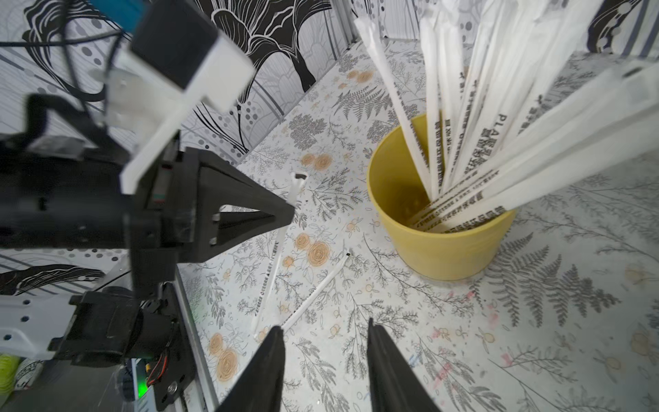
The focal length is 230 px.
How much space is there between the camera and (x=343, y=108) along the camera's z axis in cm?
52.2

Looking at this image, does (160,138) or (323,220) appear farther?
(323,220)

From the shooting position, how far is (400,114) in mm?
206

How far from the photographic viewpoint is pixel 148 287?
0.433 feet

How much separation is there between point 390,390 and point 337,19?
80.9 cm

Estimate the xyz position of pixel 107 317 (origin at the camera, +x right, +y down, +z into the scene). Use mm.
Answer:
(-294, 139, 308)

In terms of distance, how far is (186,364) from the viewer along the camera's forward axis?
1.181ft

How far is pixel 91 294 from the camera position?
0.308 meters

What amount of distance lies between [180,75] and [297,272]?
0.305 m

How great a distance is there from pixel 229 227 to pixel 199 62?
0.110 m

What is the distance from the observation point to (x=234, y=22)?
0.518 meters

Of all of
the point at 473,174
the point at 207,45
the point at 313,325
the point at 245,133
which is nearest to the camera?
the point at 207,45

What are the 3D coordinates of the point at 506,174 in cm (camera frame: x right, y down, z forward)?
(10.5, -1.7, 13.4)

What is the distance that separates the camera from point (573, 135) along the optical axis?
0.327ft

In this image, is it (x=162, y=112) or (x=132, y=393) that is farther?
(x=132, y=393)

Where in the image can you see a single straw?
(280, 245)

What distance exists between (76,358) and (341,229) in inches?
14.45

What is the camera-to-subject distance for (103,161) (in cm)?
12.8
